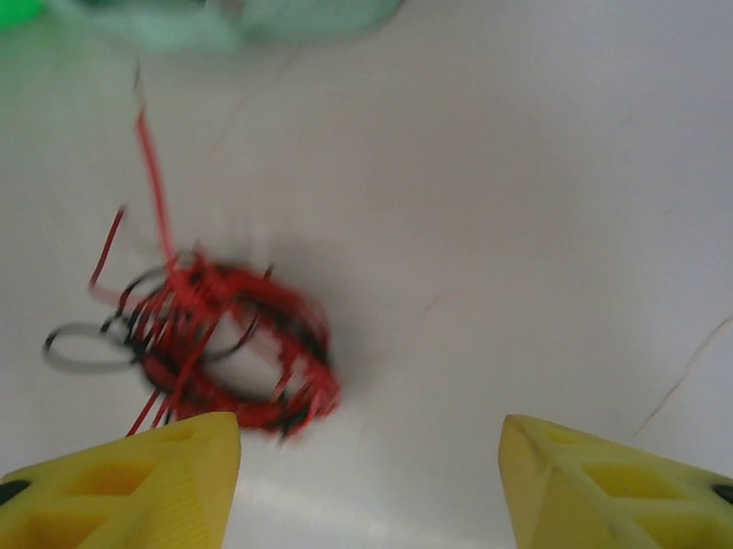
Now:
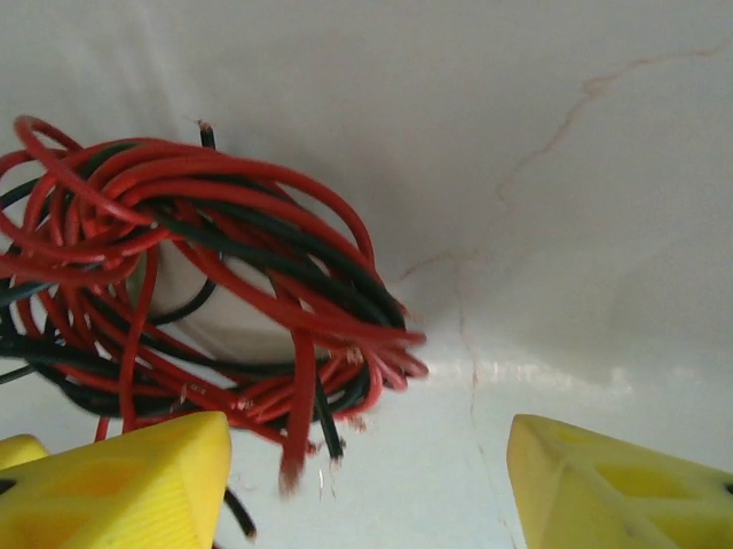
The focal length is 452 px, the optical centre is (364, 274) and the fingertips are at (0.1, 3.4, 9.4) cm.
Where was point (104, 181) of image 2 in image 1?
[213, 281]
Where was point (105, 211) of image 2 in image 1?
[209, 294]
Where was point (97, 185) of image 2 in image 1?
[210, 282]
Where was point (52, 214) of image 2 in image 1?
[180, 289]
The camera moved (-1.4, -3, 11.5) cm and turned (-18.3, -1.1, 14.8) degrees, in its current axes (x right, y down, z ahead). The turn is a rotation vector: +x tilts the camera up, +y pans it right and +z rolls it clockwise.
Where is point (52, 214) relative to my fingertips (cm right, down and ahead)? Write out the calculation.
Same point in image 1: (180, 289)
Lens distortion: small
With the camera's turn undone = (180, 289) rotated by (18.3, 1.1, -14.8) degrees = (177, 191)
Disparity in x = 177 - 52 = 125 px
Pixels from centre = 177 - 364 = -187 px
Depth = (focal length * move right - pixels from centre * move ahead) / disparity = (452 * (-1.4) - (-187) * 11.5) / 125 = (-632.8 - (-2150.5)) / 125 = 1517.7 / 125 = 12.1 cm
Right of the camera = (x - centre x) * depth / focal length = (52 - 364) * 12.1 / 452 = -8.4 cm
Down from the camera = (y - centre y) * depth / focal length = (214 - 274) * 12.1 / 452 = -1.6 cm
From the fingertips = (right, down, depth) - fingertips = (-8.4, -1.6, 12.1) - (0.1, 3.4, 9.4) = (-8.5, -5.0, 2.7) cm
Between the fingers? no
